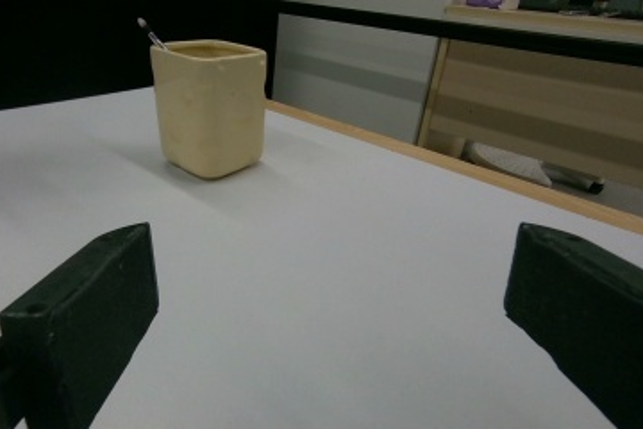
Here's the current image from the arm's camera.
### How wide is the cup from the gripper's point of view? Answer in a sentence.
Measured across, the cup comes to 98 mm.

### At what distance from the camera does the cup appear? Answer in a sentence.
The cup sits 321 mm from the camera.

